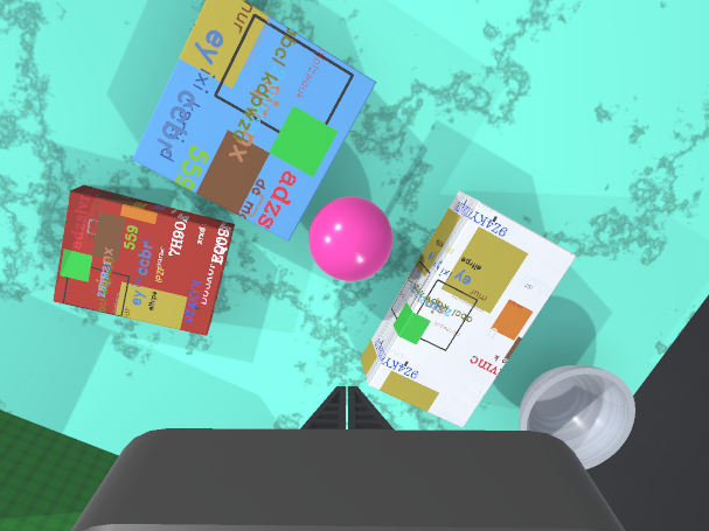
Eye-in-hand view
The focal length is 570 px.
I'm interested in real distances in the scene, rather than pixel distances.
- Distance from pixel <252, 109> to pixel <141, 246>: 0.12 m
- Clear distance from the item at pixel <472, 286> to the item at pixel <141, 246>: 0.12 m
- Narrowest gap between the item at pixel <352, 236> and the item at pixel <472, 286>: 0.03 m
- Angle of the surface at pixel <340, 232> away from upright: 61°
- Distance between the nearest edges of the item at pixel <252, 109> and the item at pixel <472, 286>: 0.09 m
